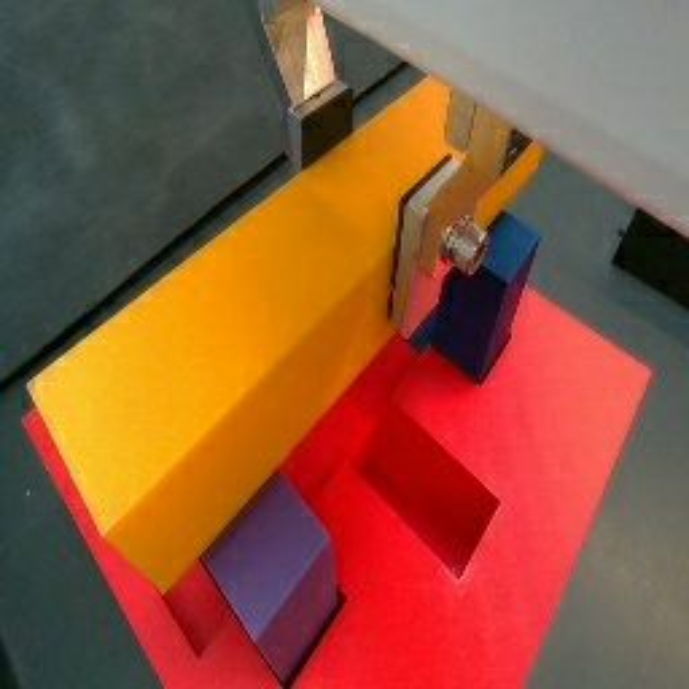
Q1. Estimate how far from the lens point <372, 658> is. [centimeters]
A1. around 15.8 cm

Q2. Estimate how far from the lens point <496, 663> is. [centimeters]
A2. around 15.6 cm

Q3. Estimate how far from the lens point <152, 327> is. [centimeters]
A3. around 10.2 cm

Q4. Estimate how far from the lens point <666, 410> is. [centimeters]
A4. around 26.3 cm

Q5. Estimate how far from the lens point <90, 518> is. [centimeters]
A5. around 18.6 cm

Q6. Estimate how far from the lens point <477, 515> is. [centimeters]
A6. around 20.3 cm

